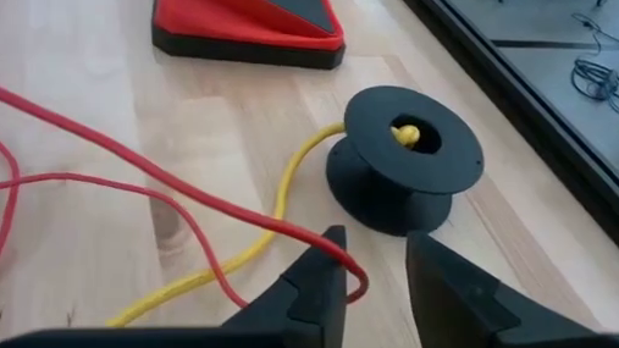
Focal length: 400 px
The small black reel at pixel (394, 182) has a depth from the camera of 15.8 centimeters.
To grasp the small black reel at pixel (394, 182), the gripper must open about 5.3 centimeters.
